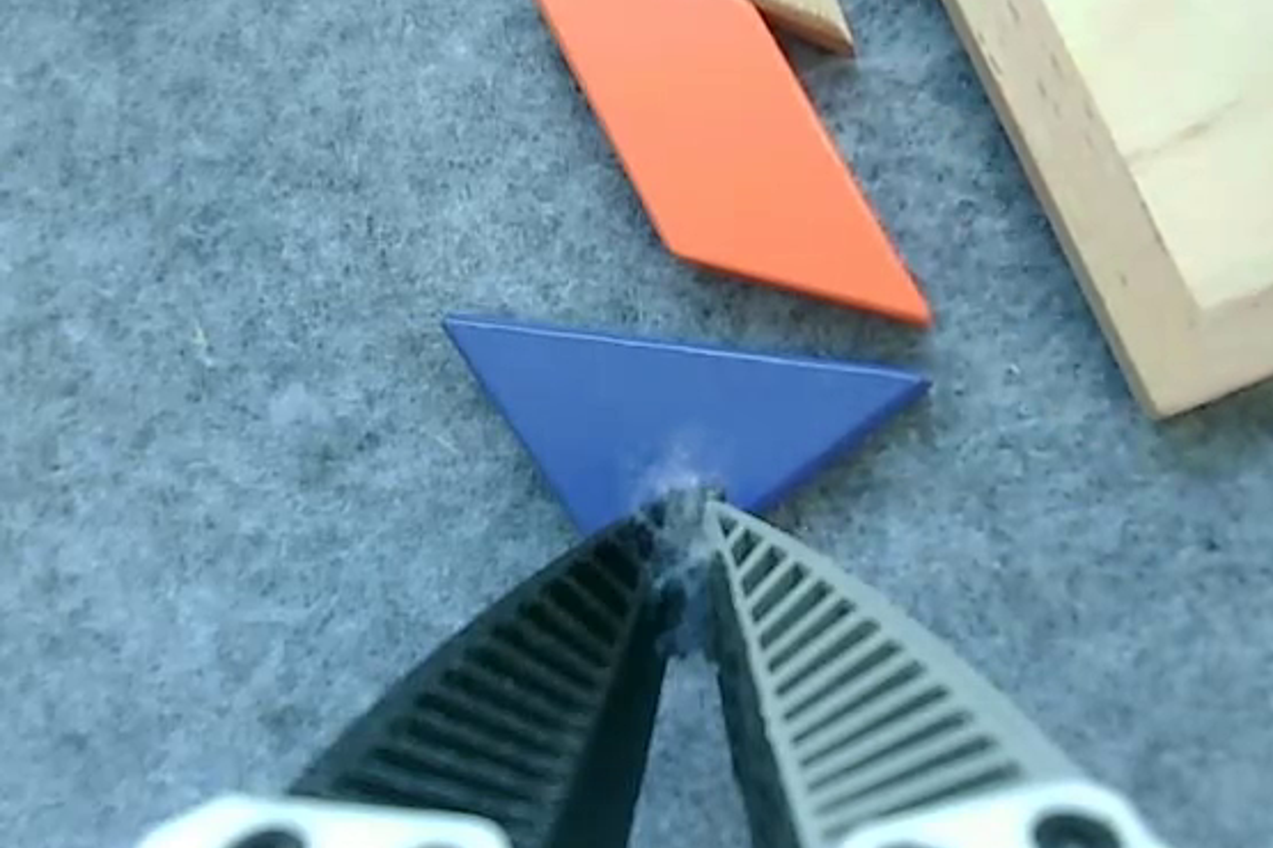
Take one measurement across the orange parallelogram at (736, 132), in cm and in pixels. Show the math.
True span: about 2.5 cm
Edges: (638, 189), (803, 94)
Span in pixels = sqrt((803 - 638)^2 + (189 - 94)^2) = 190 px
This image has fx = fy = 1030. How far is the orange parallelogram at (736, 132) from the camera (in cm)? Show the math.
Depth = focal length * true span / span in pixels = 1030 * 2.5 / 190 = 13.6 cm
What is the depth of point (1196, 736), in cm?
12.5
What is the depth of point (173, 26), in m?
0.164
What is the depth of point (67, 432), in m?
0.162
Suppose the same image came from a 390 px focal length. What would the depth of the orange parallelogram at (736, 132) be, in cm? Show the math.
Depth = focal length * true span / span in pixels = 390 * 2.5 / 190 = 5.1 cm
